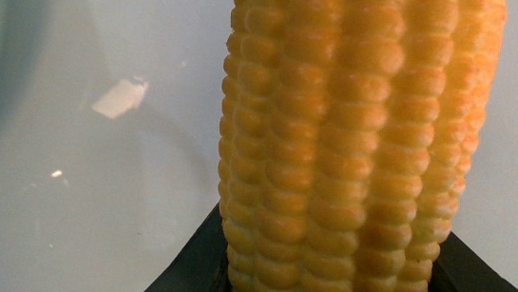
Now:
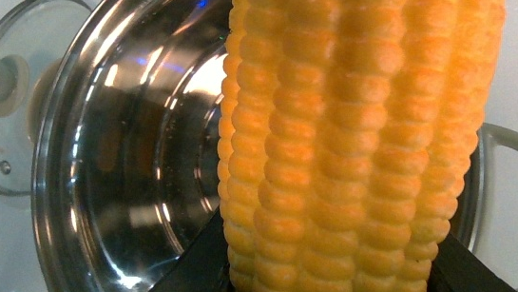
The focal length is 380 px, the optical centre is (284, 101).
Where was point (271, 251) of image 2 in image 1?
moved
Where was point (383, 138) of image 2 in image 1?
moved
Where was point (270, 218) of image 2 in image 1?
moved
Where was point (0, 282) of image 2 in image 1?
out of view
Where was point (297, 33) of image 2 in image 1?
moved
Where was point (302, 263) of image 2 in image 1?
moved
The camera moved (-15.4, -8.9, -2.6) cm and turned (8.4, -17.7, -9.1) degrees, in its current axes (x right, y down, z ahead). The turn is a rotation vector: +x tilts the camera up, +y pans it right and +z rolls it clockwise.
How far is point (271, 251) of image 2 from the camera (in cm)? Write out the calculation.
Match in image 1: it moved, so can't triangulate
Depth: about 6.2 cm
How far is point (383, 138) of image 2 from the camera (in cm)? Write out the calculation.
Match in image 1: it moved, so can't triangulate
Depth: about 6.0 cm
